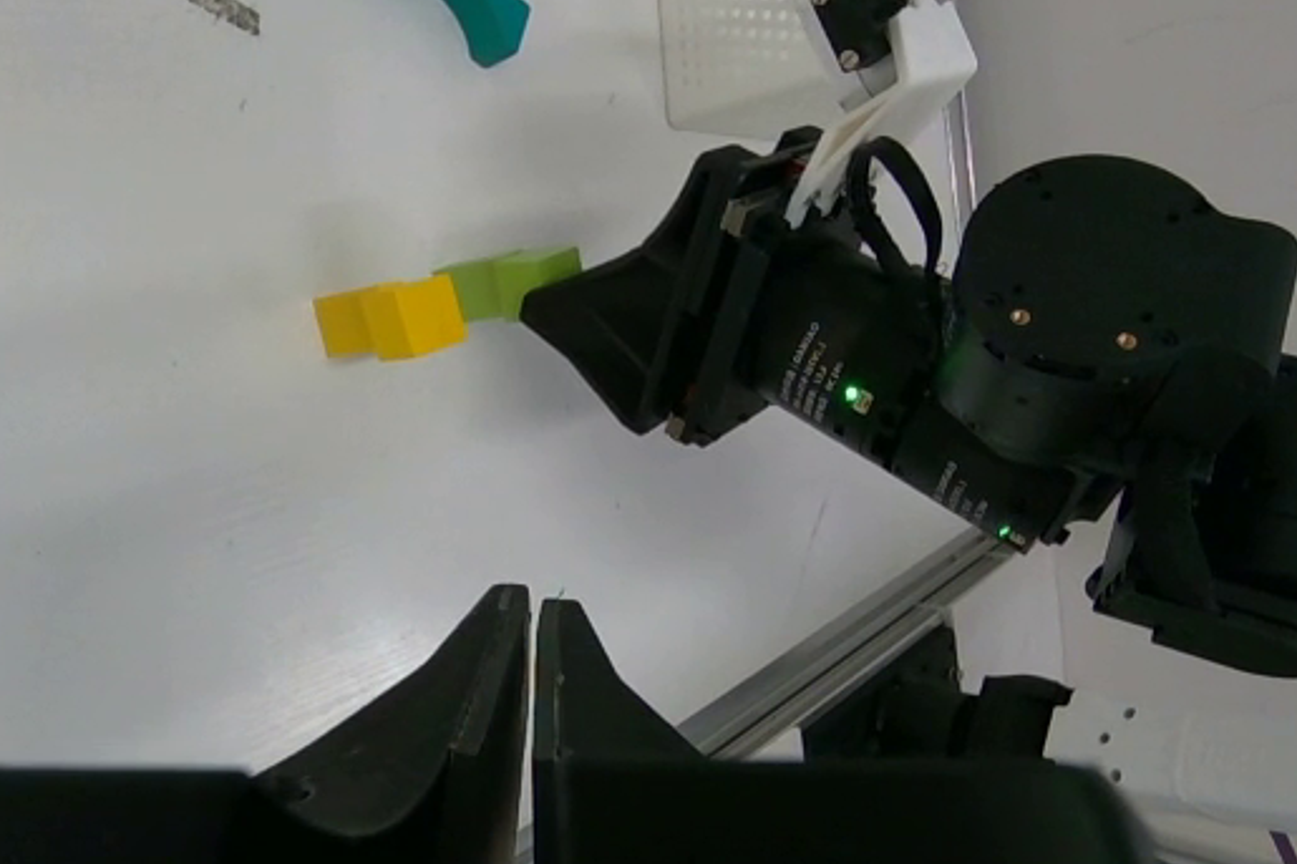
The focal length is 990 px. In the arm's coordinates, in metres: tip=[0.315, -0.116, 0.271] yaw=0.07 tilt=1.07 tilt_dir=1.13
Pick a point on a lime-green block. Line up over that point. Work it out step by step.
Lime-green block: pixel (532, 268)
Where the gripper would land: (59, 541)
Error right in the image: about 0.152 m
Error up in the image: about 0.106 m
Image right, in the arm's axes = (cos(yaw), sin(yaw)) = (cos(0.07), sin(0.07)) = (0.998, 0.070)
Image up, in the arm's axes = (-sin(yaw), cos(yaw)) = (-0.070, 0.998)
Move = error right * image right + error up * image up = 0.152 * (0.998, 0.070) + 0.106 * (-0.070, 0.998) = (0.144, 0.116) m
Goal = tip + move = (0.315, -0.116) + (0.144, 0.116) = (0.459, 0.000) m
Distance to move = sqrt(0.144^2 + 0.116^2) = 0.185 m
Already lined up (within 0.02 m)? 0.185 >= 0.02, so no
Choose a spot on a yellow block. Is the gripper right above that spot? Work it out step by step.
Yellow block: pixel (414, 318)
Where the gripper would land: (59, 541)
Error right in the image: about 0.097 m
Error up in the image: about 0.079 m
Image right, in the arm's axes = (cos(yaw), sin(yaw)) = (cos(0.07), sin(0.07)) = (0.998, 0.070)
Image up, in the arm's axes = (-sin(yaw), cos(yaw)) = (-0.070, 0.998)
Move = error right * image right + error up * image up = 0.097 * (0.998, 0.070) + 0.079 * (-0.070, 0.998) = (0.091, 0.086) m
Goal = tip + move = (0.315, -0.116) + (0.091, 0.086) = (0.406, -0.030) m
Distance to move = sqrt(0.091^2 + 0.086^2) = 0.125 m
Lined up (within 0.02 m)? 0.125 >= 0.02, so no
